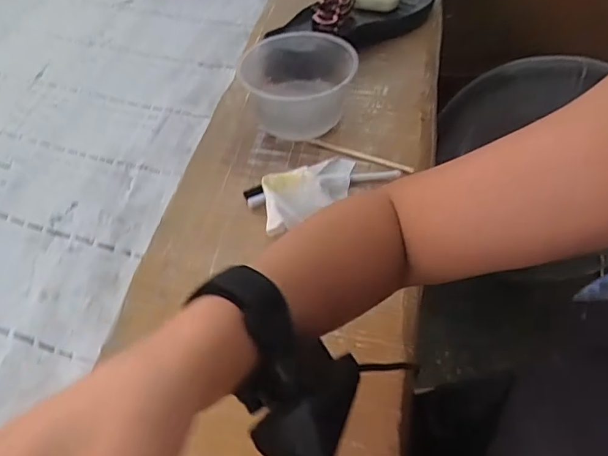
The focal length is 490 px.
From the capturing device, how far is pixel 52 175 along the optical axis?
616 mm

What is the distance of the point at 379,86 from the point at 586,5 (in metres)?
0.90

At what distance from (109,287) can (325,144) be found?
0.962ft

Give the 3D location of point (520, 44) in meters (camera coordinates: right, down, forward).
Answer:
(0.516, -0.441, 1.216)

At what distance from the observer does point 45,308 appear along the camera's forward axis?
0.47 metres

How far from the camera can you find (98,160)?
64.0 centimetres

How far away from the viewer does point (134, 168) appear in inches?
24.40

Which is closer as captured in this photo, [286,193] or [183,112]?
[286,193]

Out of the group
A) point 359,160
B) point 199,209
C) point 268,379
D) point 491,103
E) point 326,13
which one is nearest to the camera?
point 268,379

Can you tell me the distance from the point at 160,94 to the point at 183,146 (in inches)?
6.95

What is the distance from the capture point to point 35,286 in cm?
49.7

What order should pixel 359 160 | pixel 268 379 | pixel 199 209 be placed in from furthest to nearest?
1. pixel 359 160
2. pixel 199 209
3. pixel 268 379

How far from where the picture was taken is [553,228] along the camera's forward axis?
258 mm

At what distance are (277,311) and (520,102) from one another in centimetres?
110.1

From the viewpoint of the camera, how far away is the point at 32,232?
1.814 feet

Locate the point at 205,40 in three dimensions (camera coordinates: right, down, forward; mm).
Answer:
(-180, -343, 874)

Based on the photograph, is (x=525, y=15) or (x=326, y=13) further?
(x=525, y=15)

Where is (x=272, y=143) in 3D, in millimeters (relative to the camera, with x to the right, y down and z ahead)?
(-39, -102, 588)

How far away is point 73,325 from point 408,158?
0.40m

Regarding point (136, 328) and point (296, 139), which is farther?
point (296, 139)

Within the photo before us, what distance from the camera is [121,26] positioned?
0.88m

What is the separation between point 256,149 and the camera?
0.59 meters

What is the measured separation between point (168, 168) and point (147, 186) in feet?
0.13
